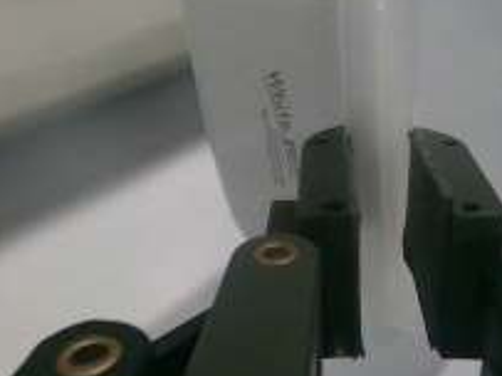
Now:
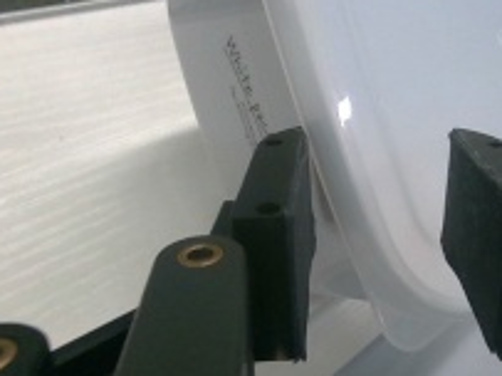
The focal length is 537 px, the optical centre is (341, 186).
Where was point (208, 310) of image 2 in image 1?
on the gripper
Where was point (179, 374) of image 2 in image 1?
on the gripper
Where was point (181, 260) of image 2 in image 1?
on the gripper
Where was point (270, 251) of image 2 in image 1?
on the gripper
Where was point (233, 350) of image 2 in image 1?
on the gripper
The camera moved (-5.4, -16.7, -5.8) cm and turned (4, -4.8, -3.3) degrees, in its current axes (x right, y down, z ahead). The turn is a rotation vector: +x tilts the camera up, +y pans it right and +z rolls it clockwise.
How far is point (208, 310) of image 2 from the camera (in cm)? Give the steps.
Same point in image 1: it moves with the camera, so can't triangulate
Depth ≈ 6.5 cm
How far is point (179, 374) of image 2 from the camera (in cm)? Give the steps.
Same point in image 1: it moves with the camera, so can't triangulate
Depth ≈ 5.5 cm
